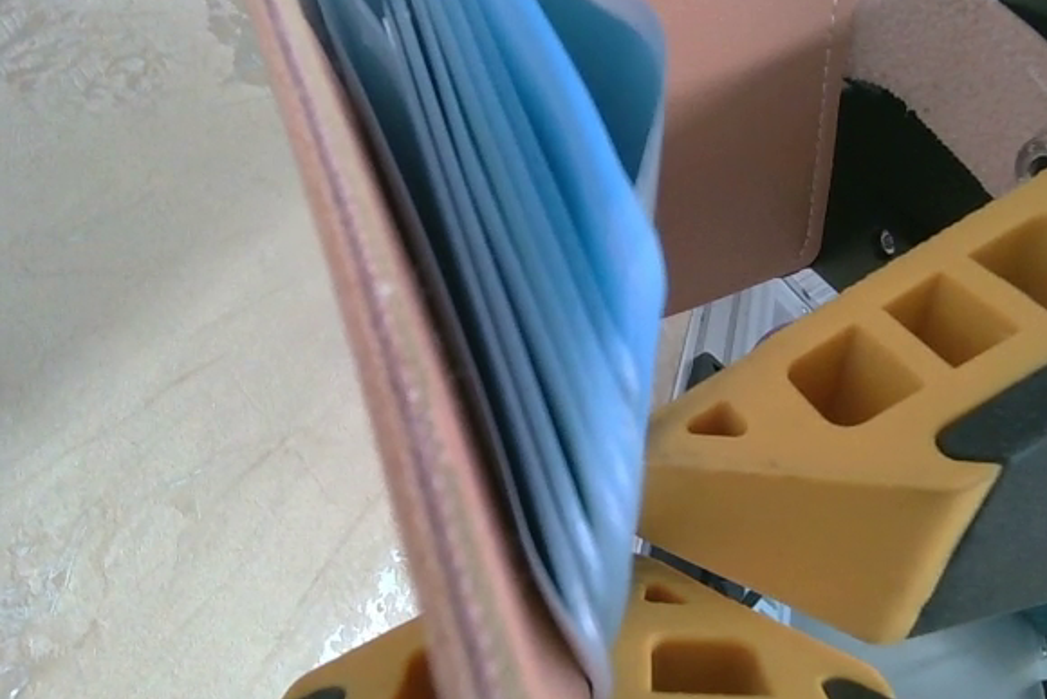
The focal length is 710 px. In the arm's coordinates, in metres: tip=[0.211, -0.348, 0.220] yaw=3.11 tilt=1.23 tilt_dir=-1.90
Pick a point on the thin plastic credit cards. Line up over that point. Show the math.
Thin plastic credit cards: pixel (587, 165)
Spot straight below the gripper: (576, 597)
Gap right in the picture ~ -0.038 m
Gap up in the picture ~ 0.014 m
Picture right, in the arm's axes = (cos(yaw), sin(yaw)) = (cos(3.11), sin(3.11)) = (-1.000, 0.032)
Picture up, in the arm's axes = (-sin(yaw), cos(yaw)) = (-0.032, -1.000)
Move = gap right * picture right + gap up * picture up = -0.038 * (-1.000, 0.032) + 0.014 * (-0.032, -1.000) = (0.038, -0.015) m
Goal = tip + move = (0.211, -0.348) + (0.038, -0.015) = (0.249, -0.363) m
Distance to move = sqrt(0.038**2 + (-0.015)**2) = 0.041 m
Lined up before moving (within 0.02 m)? 0.041 >= 0.02, so no
